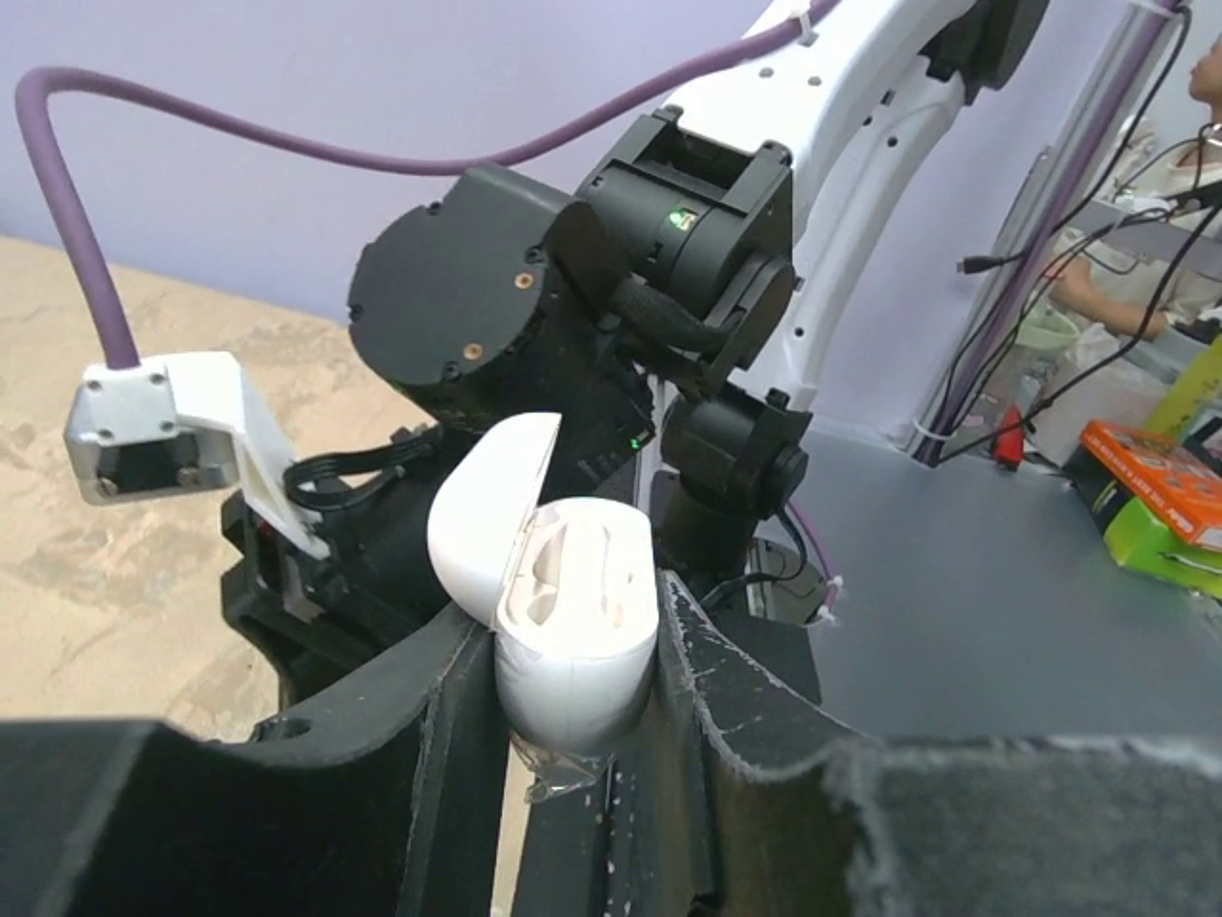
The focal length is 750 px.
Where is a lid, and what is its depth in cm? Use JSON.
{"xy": [487, 509], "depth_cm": 10.9}
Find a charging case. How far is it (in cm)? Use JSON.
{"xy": [571, 640], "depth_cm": 10.2}
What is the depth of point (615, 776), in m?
0.381
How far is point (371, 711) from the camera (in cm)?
7.8
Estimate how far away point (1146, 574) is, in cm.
68.2
